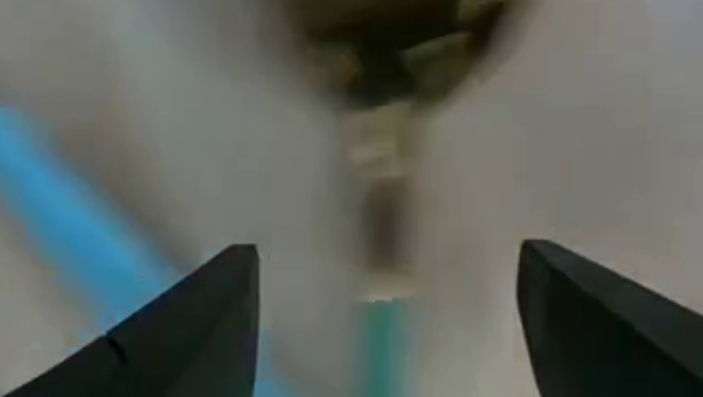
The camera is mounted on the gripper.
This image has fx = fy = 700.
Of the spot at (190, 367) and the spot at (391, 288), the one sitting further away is the spot at (391, 288).
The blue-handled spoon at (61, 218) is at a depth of 0.119 m.
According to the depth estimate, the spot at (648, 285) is 0.116 m from the camera.
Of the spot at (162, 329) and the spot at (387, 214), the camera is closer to the spot at (162, 329).
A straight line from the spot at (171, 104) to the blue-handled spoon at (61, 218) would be 0.027 m long.
